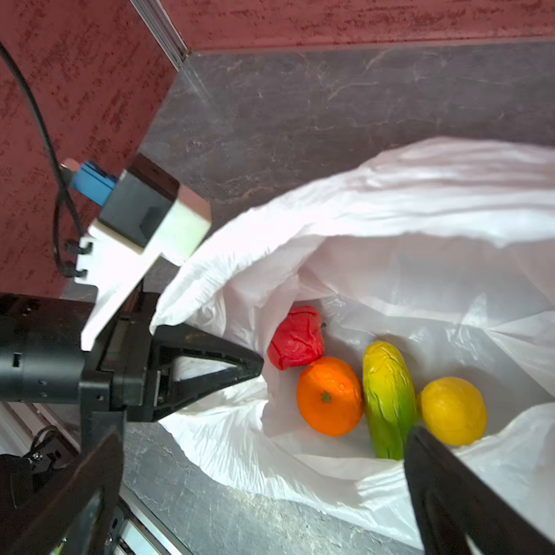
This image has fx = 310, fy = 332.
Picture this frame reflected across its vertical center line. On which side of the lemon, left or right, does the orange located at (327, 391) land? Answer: right
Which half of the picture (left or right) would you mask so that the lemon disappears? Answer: right
